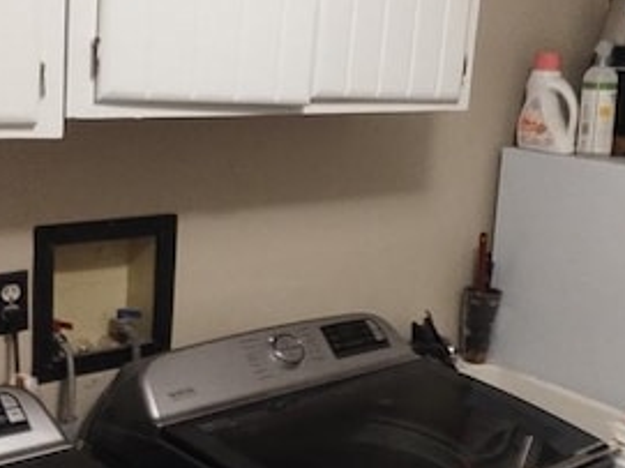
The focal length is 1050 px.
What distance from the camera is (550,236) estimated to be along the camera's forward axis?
2.38m

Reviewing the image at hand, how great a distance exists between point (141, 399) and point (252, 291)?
41 cm

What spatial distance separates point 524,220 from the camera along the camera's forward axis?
7.98ft

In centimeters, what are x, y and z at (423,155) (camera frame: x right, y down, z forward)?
(25, -17, 234)

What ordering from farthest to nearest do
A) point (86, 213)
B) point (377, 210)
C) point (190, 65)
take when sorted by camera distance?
1. point (377, 210)
2. point (86, 213)
3. point (190, 65)

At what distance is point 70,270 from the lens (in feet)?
6.00

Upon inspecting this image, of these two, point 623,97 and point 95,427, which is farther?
point 623,97

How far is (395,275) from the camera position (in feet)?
7.74

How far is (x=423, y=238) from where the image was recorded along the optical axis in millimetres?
2400

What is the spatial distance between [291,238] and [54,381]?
1.84 feet

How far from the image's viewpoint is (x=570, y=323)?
7.74 ft

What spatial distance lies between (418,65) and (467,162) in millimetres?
633

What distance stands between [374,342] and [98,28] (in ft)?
3.06

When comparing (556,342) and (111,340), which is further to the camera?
(556,342)

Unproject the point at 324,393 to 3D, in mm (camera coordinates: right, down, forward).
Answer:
(22, 295, 1928)

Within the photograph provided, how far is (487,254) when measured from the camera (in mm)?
2491

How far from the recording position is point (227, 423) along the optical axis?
5.74ft

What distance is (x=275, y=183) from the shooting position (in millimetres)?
2069

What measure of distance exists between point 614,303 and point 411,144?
22.3 inches

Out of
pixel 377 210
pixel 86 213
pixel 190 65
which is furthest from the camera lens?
pixel 377 210

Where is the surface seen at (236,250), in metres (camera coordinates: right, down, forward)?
(-0.15, 0.03, 2.03)

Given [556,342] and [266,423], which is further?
[556,342]

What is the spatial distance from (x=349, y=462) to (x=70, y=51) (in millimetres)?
764
